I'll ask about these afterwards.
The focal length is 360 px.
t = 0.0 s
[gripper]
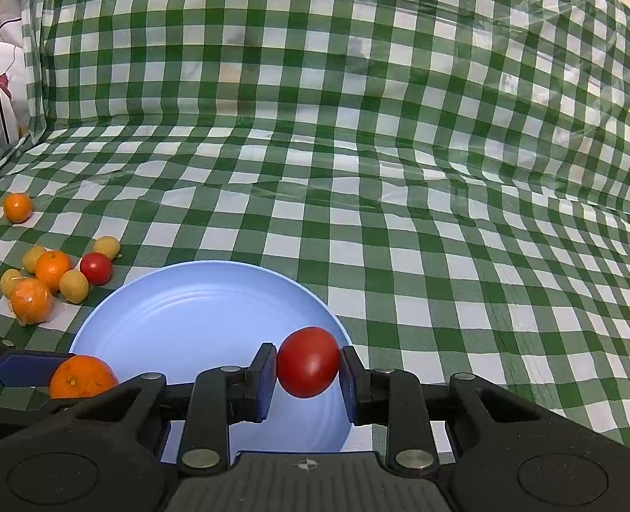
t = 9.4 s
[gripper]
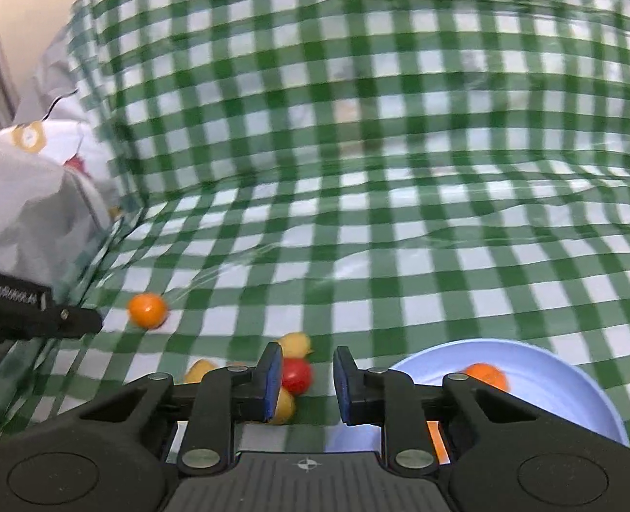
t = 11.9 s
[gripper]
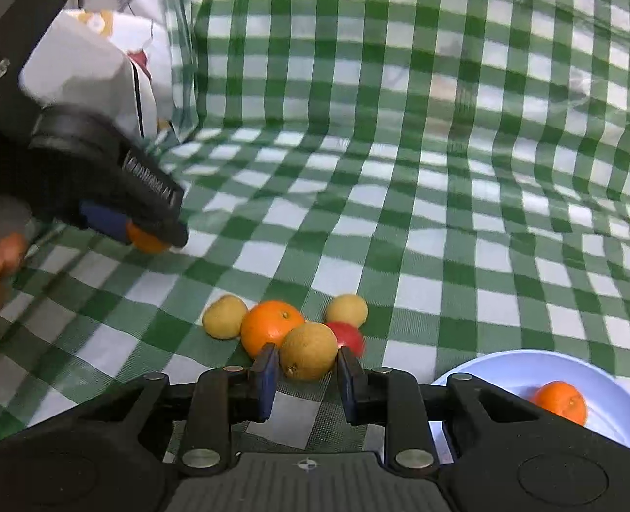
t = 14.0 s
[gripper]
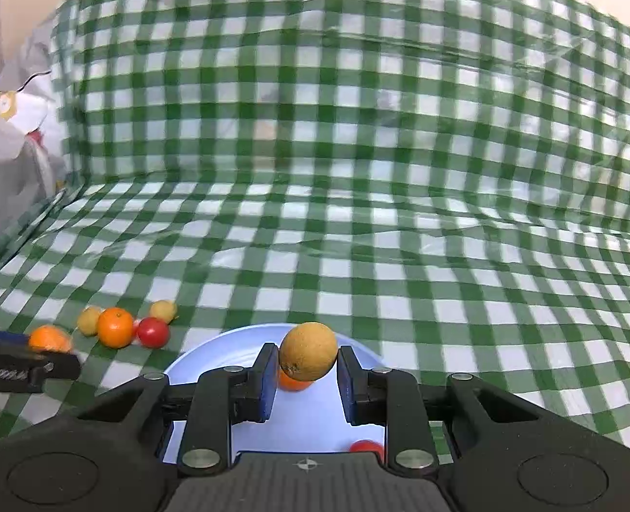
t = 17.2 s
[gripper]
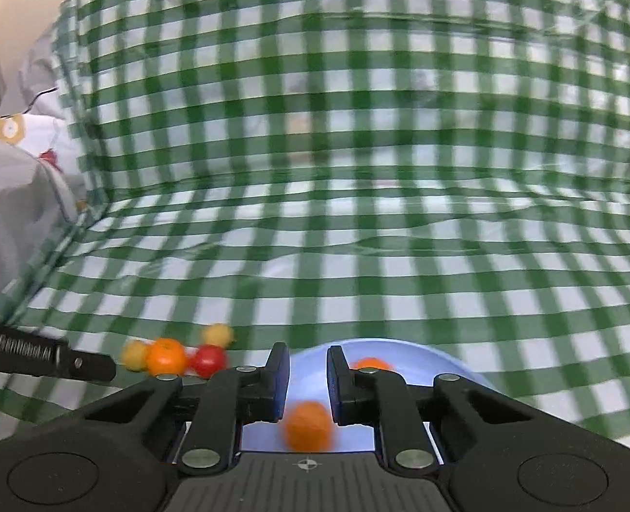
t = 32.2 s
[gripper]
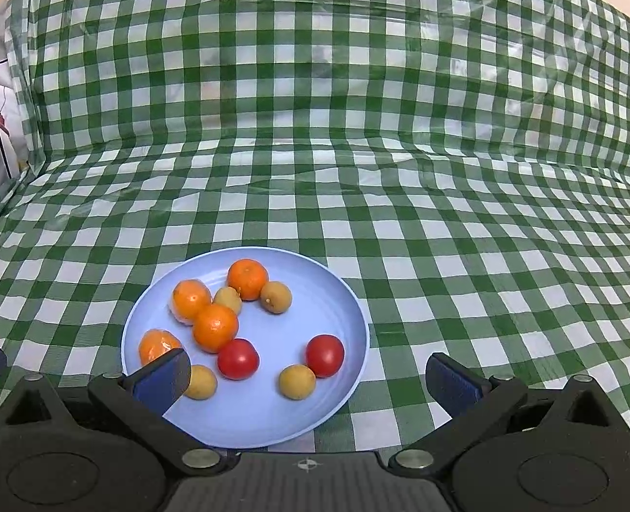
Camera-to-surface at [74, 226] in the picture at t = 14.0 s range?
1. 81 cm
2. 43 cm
2
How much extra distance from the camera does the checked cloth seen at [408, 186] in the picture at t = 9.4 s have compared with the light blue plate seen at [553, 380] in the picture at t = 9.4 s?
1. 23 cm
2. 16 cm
1
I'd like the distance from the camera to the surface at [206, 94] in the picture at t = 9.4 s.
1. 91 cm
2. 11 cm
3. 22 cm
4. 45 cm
4
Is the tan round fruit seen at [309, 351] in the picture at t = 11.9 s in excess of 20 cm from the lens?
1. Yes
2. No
2
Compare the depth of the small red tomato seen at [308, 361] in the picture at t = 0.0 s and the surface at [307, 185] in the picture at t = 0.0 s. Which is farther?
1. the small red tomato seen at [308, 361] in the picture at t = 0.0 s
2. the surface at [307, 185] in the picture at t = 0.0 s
2
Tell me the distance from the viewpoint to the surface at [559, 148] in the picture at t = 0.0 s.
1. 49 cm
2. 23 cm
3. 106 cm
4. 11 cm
1
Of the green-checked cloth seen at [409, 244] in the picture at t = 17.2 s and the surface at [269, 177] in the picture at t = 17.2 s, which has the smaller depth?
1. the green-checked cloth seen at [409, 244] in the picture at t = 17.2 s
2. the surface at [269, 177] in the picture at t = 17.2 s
1
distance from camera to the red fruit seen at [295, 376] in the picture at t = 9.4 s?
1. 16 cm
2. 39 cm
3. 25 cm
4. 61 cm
3
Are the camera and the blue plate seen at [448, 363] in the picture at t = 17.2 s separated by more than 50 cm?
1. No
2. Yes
1
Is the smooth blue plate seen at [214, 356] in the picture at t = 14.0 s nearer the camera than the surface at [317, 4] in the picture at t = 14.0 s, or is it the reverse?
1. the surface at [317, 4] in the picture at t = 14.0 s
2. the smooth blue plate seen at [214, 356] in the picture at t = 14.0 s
2
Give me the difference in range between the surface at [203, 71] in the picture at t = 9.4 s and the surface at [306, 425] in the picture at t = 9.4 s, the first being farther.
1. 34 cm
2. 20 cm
2
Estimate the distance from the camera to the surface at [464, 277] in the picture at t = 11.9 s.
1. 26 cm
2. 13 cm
1
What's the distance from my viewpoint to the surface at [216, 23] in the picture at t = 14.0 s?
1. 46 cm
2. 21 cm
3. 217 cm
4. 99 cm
1
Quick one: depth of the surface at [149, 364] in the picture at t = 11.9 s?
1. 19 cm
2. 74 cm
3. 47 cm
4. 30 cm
1
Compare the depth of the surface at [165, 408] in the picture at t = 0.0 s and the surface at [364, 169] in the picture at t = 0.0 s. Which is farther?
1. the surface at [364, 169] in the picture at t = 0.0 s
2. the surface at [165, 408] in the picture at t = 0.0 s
1
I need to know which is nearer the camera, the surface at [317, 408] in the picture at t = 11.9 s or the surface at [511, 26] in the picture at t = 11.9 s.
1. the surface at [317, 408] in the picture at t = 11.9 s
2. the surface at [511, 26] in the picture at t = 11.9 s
1
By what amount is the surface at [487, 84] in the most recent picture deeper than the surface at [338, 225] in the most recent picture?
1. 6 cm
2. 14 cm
2
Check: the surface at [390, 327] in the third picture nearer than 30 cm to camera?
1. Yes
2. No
1
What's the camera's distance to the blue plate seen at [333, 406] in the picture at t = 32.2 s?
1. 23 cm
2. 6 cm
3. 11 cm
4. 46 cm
1
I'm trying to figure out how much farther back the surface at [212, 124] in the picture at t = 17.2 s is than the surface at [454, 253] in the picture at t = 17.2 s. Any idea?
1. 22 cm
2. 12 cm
2
